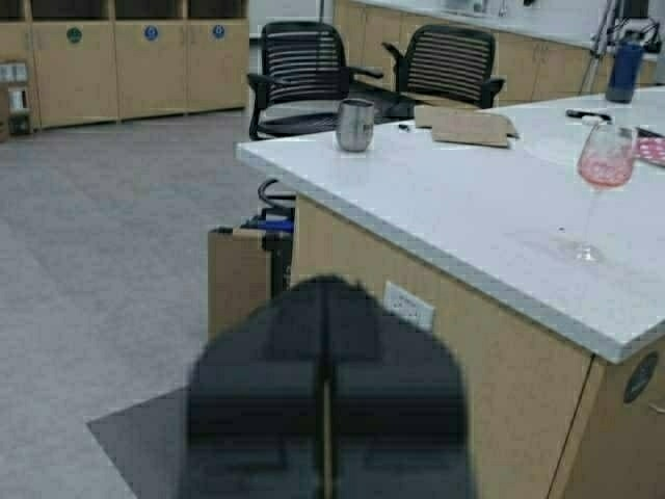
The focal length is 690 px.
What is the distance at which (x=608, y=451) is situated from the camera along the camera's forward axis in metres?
1.101

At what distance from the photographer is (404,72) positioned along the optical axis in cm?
317.4

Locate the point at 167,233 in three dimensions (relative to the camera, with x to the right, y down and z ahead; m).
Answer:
(-0.730, -0.157, 3.004)

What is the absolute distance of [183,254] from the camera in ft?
9.290

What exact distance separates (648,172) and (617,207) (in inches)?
12.42

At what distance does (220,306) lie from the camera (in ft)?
7.146

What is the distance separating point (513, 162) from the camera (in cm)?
154.5

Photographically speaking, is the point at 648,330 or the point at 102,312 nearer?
the point at 648,330

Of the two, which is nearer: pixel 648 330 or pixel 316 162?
pixel 648 330

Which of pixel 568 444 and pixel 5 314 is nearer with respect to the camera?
pixel 568 444

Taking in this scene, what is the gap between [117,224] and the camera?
304.8cm

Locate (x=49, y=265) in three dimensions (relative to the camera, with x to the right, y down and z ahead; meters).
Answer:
(-1.103, -0.014, 2.652)

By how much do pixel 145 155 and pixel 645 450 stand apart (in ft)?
10.753

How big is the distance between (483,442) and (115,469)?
3.347ft

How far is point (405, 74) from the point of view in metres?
3.175

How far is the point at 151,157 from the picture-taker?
3890 mm

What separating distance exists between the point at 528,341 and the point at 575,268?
0.144 meters
